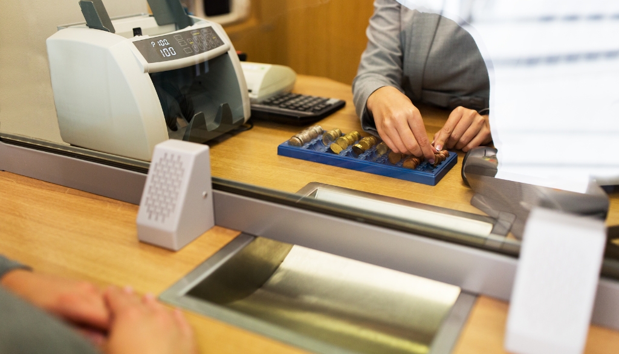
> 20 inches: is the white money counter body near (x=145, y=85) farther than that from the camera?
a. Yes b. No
a
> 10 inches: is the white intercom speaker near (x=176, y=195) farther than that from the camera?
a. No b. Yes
b
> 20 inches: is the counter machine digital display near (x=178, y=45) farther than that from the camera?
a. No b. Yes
b
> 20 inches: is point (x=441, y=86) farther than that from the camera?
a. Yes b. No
a
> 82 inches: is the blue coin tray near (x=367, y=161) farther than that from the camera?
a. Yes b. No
b
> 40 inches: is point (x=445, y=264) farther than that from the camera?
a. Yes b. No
b
